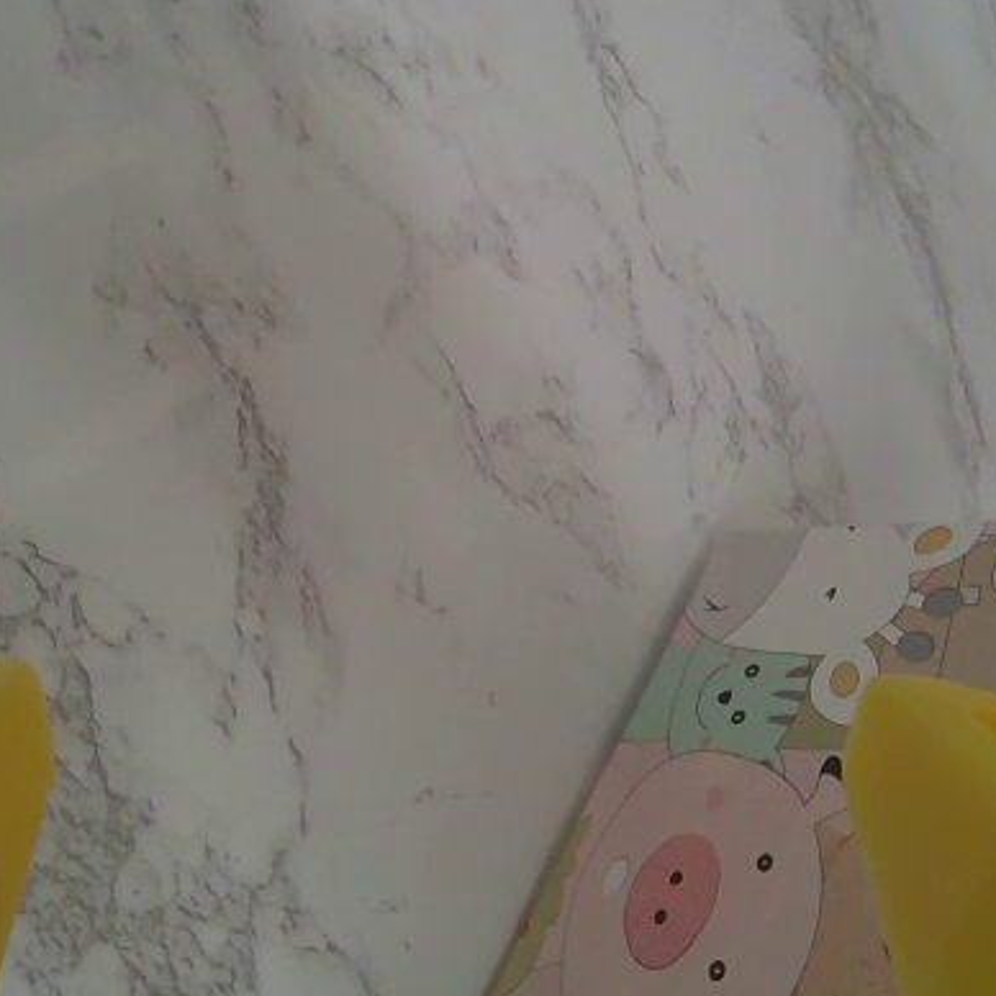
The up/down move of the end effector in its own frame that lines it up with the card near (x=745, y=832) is 11.3 cm down.
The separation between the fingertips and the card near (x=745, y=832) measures 15.0 cm.
